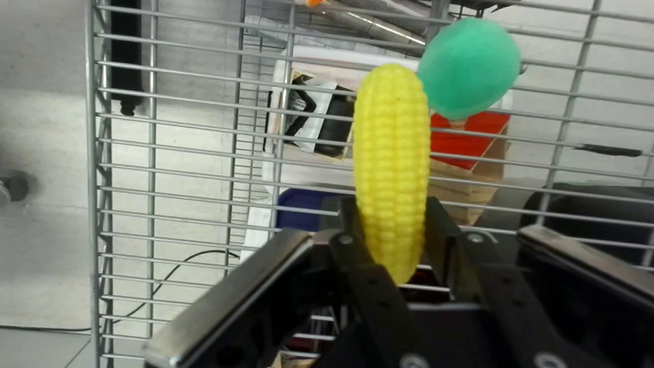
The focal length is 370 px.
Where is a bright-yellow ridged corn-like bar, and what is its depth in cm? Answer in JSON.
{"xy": [391, 110], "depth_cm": 15.0}
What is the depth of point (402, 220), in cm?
15.6
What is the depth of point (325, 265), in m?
0.12
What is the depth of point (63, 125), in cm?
99.1
